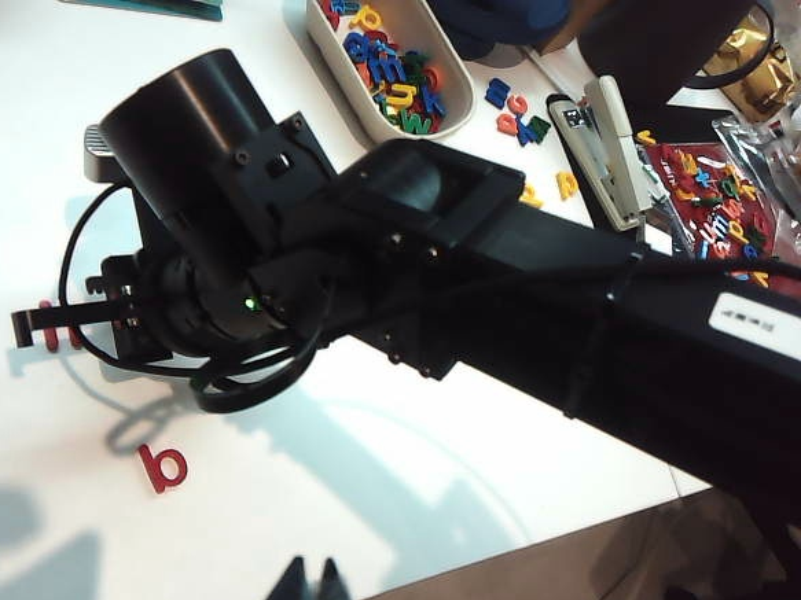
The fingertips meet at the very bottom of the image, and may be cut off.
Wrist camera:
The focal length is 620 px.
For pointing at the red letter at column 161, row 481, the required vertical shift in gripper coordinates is down.
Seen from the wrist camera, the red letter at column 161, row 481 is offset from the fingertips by 124 millimetres left.
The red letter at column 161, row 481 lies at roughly 388 millimetres from the camera.
